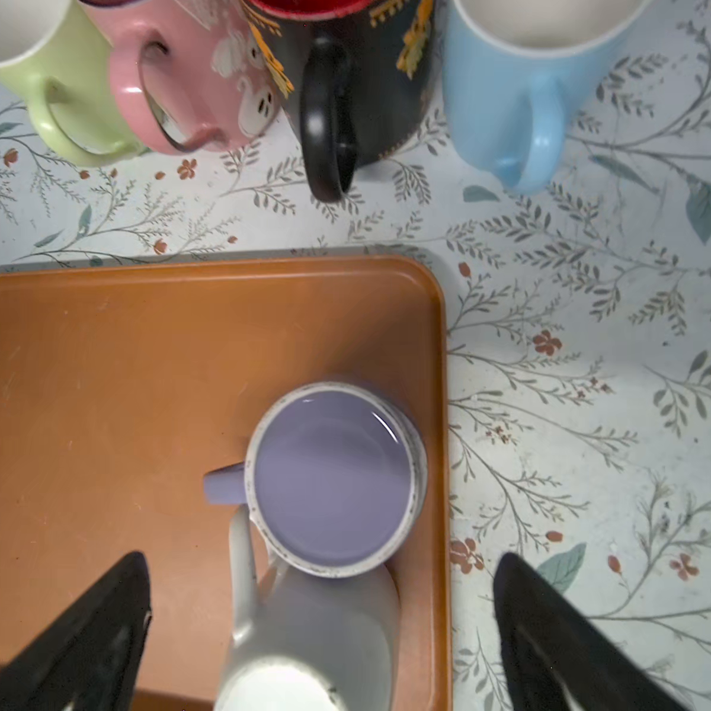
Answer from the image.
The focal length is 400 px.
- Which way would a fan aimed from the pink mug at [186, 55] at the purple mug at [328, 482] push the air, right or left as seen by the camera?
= right
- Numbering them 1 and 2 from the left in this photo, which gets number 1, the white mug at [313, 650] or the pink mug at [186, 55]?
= the pink mug
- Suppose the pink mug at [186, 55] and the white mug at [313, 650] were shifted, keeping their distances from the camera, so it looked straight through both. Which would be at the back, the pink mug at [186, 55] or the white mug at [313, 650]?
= the pink mug
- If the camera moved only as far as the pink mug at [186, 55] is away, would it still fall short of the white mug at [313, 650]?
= no
